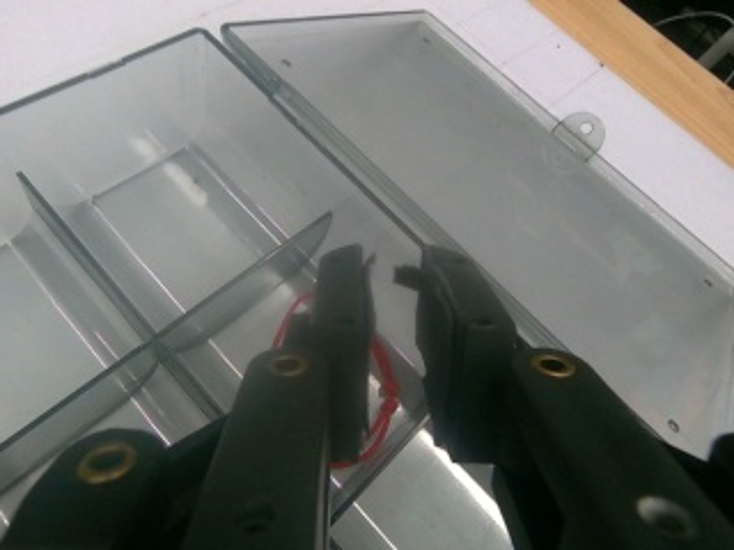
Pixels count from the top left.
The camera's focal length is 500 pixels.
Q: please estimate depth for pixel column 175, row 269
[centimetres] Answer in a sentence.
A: Along the camera's viewing axis, pixel column 175, row 269 is 15.0cm out.
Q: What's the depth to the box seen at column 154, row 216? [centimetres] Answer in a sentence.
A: From where the picture was taken, the box seen at column 154, row 216 is about 15.6cm away.
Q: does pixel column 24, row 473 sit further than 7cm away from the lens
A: yes
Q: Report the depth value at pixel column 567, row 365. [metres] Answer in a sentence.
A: Relative to the camera, pixel column 567, row 365 sits at a depth of 0.070m.
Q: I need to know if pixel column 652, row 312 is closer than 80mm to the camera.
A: no
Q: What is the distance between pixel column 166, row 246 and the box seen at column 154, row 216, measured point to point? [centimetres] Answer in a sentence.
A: The actual distance between pixel column 166, row 246 and the box seen at column 154, row 216 is close to 1.2cm.
